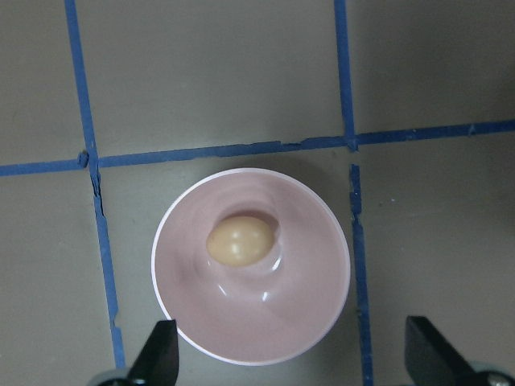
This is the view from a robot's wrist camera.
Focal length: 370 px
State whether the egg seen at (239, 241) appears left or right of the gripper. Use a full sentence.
In the photo, the egg seen at (239, 241) is found to the left of the gripper.
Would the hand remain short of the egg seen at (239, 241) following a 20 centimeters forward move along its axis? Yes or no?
No.
